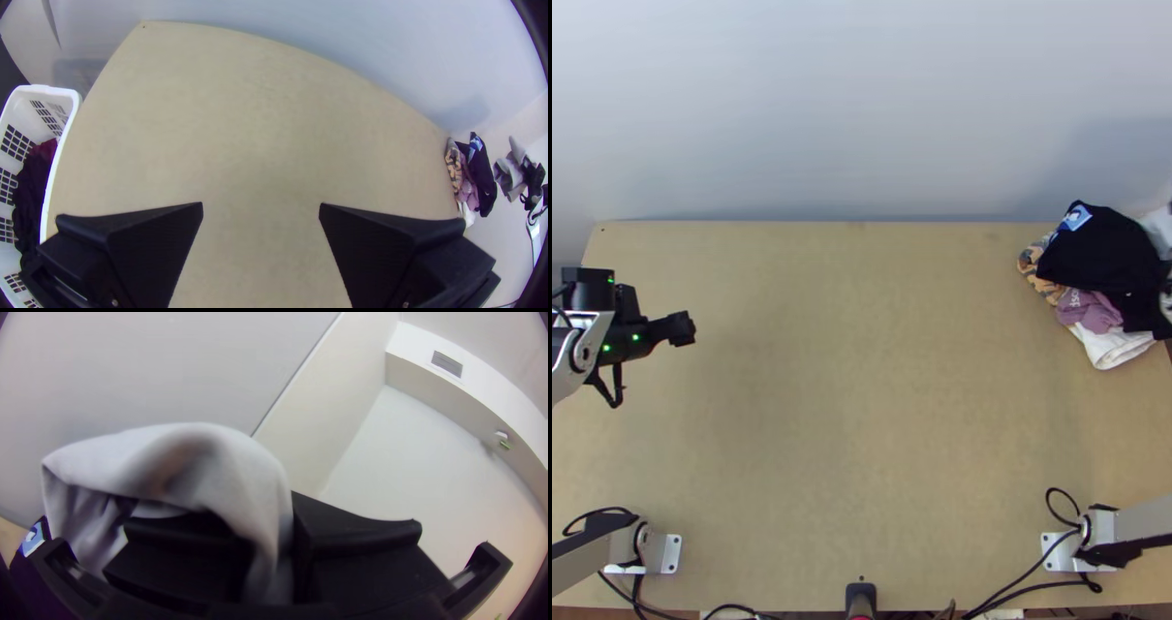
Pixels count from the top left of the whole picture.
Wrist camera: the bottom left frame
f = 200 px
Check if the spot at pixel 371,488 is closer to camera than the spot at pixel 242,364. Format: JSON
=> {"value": false}
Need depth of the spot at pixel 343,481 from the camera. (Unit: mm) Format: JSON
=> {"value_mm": 1244}
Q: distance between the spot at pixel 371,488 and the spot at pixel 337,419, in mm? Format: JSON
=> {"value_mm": 560}
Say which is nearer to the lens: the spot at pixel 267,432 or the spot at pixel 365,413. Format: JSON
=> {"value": "spot at pixel 267,432"}
